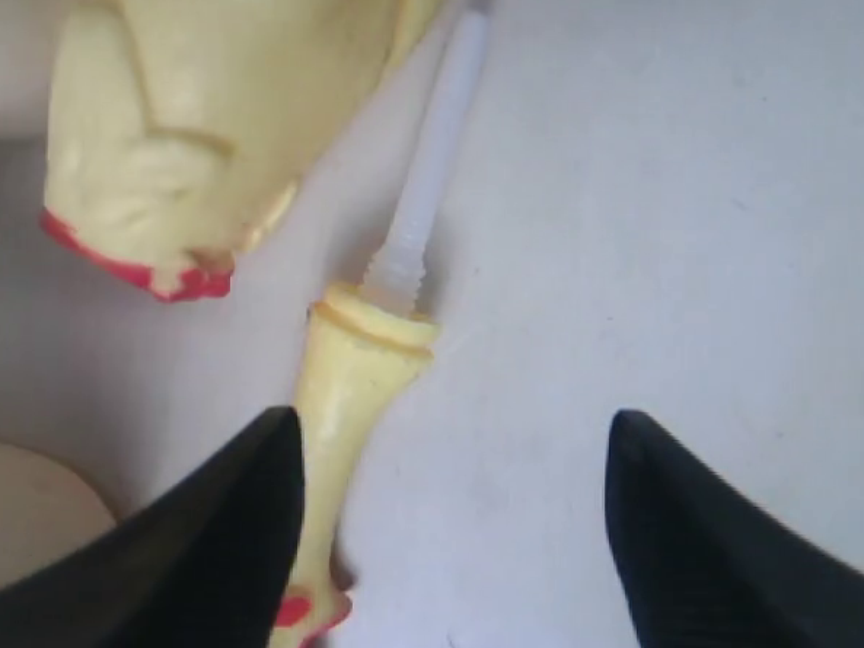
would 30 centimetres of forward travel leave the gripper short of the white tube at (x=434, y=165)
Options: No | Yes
No
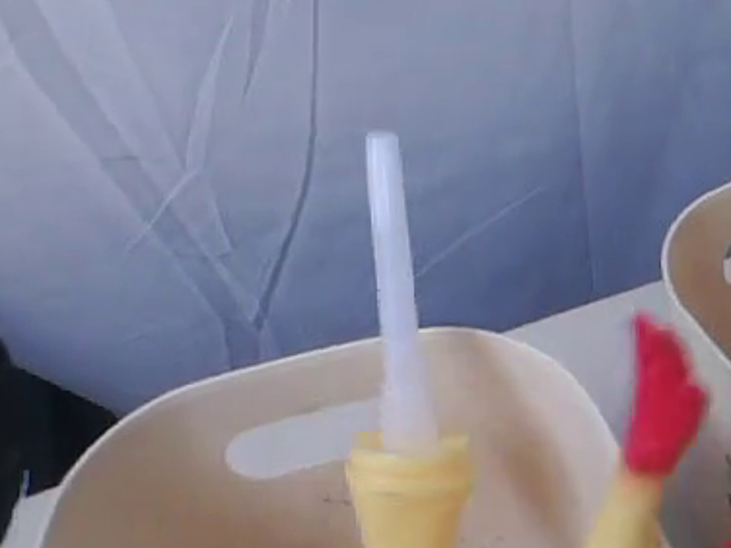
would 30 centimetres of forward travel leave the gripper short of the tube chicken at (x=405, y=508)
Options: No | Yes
No
